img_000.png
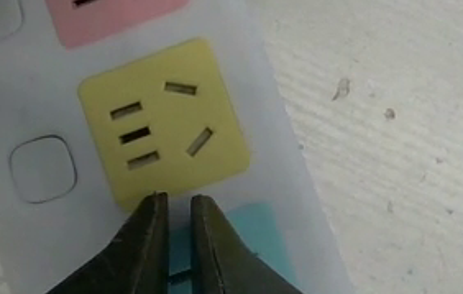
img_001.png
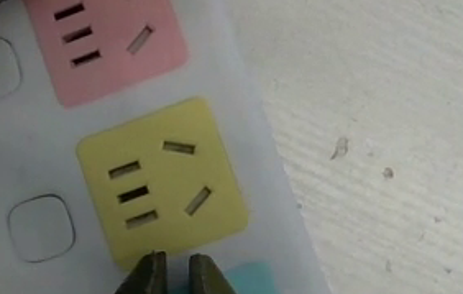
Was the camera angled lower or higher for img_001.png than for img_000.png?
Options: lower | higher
higher
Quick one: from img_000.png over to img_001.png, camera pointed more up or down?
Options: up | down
up
